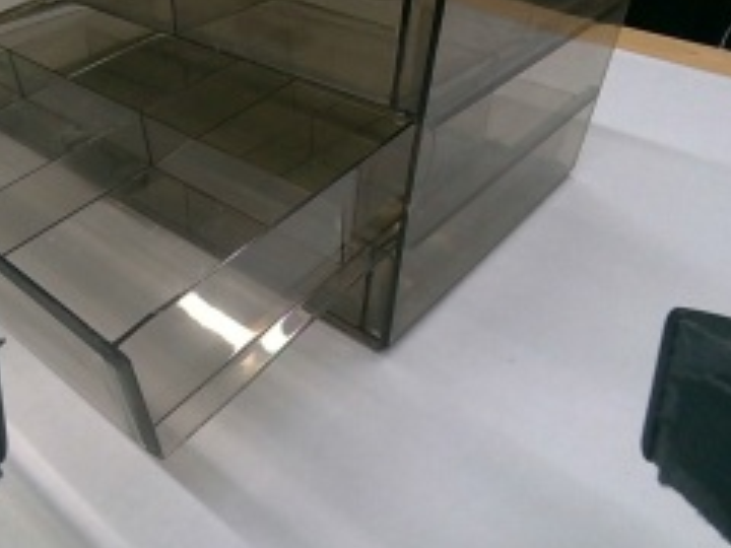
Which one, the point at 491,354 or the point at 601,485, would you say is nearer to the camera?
the point at 601,485

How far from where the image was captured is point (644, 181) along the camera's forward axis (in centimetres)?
27.5

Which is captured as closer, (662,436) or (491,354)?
(662,436)

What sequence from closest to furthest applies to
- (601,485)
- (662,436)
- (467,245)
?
(662,436) → (601,485) → (467,245)

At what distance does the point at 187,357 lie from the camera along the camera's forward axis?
0.118m

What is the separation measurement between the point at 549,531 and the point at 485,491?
15mm

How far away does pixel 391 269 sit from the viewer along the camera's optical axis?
0.570 ft

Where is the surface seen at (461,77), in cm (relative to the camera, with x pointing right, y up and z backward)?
(2.1, 4.4, -15.3)

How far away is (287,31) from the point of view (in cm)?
15.7

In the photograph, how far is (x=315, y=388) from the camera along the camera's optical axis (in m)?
0.176

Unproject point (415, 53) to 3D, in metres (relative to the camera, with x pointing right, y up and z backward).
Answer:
(0.010, 0.045, -0.140)

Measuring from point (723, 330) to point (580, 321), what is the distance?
4.82 inches

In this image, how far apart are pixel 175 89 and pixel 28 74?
6.3 cm

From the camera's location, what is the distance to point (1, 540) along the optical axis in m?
0.133

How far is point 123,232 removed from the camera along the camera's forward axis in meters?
0.223

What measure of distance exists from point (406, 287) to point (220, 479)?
0.070m

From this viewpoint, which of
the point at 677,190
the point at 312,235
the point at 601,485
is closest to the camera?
the point at 312,235

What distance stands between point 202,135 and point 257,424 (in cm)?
8.7

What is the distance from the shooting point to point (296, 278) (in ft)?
0.463

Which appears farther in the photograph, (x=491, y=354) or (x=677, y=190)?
(x=677, y=190)

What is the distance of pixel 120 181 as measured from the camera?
23.0 cm

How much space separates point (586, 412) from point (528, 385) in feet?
0.050

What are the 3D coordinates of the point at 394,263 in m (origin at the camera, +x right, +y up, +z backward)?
(0.007, 0.003, -0.173)
